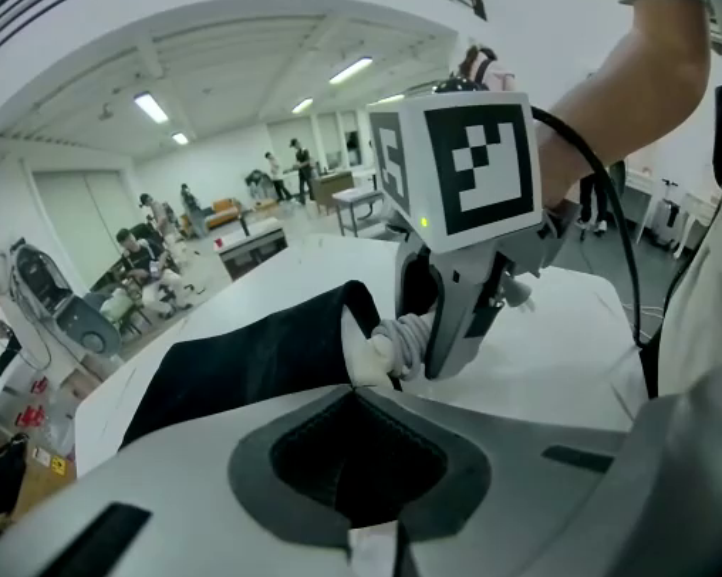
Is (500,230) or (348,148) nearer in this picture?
(500,230)

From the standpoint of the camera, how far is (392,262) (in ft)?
1.332

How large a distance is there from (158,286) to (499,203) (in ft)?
10.486

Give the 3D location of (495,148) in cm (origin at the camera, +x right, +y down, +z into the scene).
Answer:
(6.1, -6.2, 7.7)

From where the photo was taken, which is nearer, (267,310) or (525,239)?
(525,239)

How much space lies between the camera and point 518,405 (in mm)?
169

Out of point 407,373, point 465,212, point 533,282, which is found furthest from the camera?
point 533,282

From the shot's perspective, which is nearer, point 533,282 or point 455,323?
point 455,323

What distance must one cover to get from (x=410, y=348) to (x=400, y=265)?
0.077 meters

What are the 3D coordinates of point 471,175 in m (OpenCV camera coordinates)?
(0.048, -0.048, 0.080)

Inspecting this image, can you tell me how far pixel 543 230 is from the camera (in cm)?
10.4

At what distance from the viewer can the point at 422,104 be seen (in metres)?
0.073

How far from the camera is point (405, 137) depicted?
77mm

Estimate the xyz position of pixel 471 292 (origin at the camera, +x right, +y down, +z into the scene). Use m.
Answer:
(0.062, 0.002, 0.115)

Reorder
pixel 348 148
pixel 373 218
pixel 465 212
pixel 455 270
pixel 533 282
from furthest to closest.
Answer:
pixel 348 148
pixel 373 218
pixel 533 282
pixel 455 270
pixel 465 212

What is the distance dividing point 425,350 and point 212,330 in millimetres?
343

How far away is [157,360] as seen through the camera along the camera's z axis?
0.271 meters

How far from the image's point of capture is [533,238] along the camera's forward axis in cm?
10.1

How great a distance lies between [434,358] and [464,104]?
15.6 centimetres

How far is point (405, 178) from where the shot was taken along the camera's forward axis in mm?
91

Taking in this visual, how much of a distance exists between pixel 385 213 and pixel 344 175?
4.576 meters

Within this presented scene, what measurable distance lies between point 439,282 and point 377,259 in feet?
0.953

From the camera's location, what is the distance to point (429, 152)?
77 millimetres
